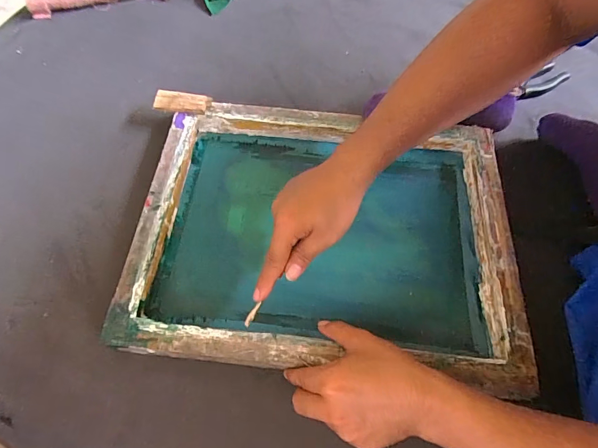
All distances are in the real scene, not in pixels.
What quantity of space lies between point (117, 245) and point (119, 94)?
267 mm

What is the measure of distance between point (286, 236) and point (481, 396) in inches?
8.74

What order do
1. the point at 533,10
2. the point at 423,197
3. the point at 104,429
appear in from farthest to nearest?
1. the point at 423,197
2. the point at 104,429
3. the point at 533,10

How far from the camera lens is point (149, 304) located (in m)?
0.448

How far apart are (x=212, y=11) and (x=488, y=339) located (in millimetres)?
699

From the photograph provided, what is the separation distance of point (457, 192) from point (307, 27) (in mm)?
411

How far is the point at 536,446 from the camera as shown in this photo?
0.291m

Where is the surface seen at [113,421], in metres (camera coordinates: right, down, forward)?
(-0.192, 0.203, 0.379)

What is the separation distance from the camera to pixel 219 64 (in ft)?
2.093

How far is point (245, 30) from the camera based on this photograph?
673mm

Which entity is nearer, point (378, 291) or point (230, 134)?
point (378, 291)

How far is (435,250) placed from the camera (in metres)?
0.498

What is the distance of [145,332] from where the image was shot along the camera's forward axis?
39.7 centimetres

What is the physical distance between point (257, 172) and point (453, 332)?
333mm

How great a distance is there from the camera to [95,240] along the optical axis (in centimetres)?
50.0

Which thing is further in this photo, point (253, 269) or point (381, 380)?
point (253, 269)

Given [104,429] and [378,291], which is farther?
[378,291]

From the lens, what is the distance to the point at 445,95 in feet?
1.173

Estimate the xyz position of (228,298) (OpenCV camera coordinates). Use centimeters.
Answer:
(-8.8, 9.2, 46.3)

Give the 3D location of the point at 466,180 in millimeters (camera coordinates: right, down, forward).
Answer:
(237, -62, 547)

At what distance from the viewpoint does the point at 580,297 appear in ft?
1.523

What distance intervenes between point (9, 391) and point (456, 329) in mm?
497

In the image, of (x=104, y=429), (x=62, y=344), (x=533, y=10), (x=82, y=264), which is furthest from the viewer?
(x=82, y=264)
